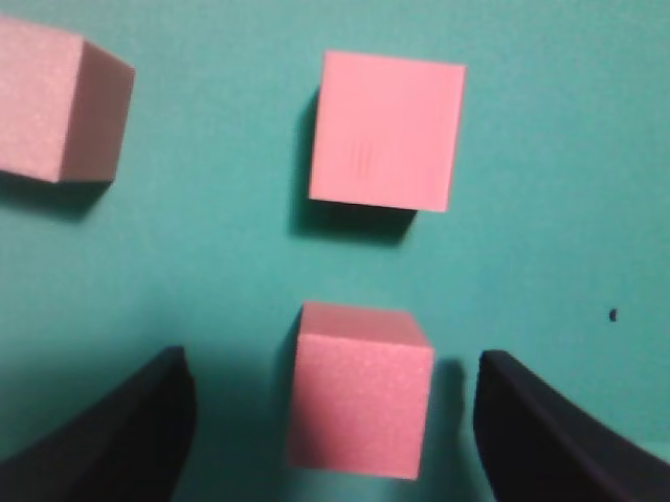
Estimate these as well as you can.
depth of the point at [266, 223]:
14.0 centimetres
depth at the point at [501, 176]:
14.3 centimetres
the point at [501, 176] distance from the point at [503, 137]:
1.1 centimetres
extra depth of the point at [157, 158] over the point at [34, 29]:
3.4 centimetres
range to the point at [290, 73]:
13.6 centimetres
